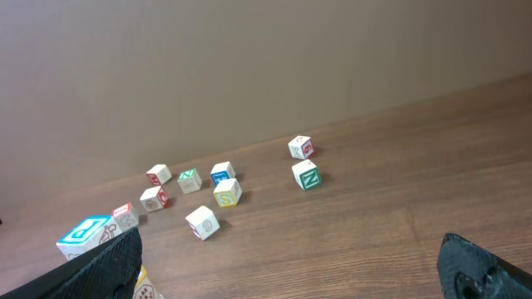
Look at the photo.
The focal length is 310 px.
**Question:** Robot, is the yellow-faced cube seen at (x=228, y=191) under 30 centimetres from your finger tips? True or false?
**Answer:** False.

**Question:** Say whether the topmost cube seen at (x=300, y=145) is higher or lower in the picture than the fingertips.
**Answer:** Higher.

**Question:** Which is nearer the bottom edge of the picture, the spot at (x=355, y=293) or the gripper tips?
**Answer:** The spot at (x=355, y=293).

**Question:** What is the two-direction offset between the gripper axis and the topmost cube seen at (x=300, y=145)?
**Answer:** 1.4 centimetres right, 16.5 centimetres down.

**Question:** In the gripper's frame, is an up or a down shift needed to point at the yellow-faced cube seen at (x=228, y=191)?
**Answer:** Down.

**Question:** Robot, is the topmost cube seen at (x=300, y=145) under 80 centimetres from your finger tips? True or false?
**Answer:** True.

